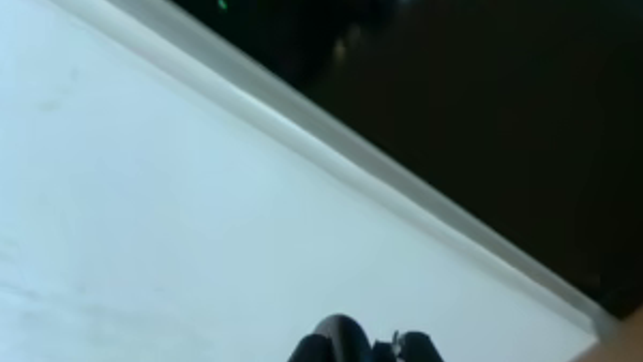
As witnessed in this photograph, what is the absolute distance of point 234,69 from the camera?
506 millimetres

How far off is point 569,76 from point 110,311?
1.673ft

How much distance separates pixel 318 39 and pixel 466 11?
14.6cm

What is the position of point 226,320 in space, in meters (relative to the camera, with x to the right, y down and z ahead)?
(-0.087, 0.128, 0.668)

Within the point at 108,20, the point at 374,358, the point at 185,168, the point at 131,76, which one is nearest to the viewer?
the point at 374,358

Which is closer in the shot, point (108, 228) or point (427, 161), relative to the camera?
point (108, 228)

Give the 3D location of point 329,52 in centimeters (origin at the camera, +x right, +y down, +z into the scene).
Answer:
(0.7, -11.0, 59.2)

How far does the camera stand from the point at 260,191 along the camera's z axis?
1.851 ft

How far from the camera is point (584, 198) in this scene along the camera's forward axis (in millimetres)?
895

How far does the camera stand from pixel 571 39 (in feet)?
2.276

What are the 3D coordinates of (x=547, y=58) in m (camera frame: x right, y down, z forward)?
(0.235, -0.126, 0.701)

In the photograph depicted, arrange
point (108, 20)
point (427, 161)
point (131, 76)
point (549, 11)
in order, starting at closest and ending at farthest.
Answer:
point (108, 20) < point (131, 76) < point (549, 11) < point (427, 161)

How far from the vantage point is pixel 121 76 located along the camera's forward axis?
445mm

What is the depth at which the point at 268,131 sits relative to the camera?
0.528 metres

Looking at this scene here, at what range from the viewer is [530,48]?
2.237ft

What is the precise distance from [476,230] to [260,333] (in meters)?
0.272

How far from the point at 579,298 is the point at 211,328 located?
0.594m

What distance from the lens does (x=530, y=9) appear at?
0.648 metres

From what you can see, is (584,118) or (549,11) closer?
(549,11)

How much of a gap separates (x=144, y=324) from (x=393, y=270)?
24.6 centimetres

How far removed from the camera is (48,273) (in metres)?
0.542

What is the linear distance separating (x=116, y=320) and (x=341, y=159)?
0.765ft
